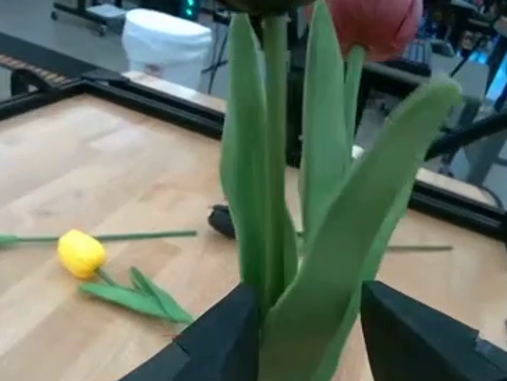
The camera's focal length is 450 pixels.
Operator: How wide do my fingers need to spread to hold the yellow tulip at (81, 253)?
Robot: 44mm
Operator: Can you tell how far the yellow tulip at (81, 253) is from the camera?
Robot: 403mm
